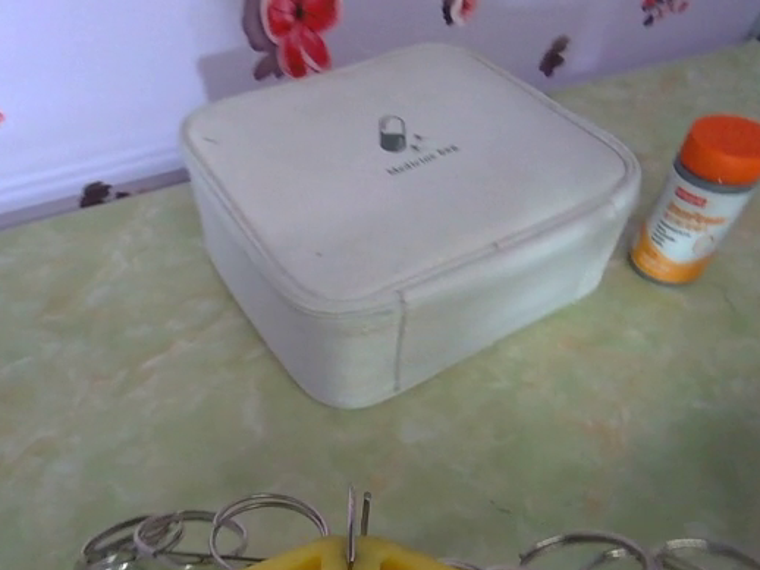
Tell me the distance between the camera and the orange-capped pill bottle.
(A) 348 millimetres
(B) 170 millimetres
(A) 348 millimetres
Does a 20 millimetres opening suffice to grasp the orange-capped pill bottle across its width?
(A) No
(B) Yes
(A) No
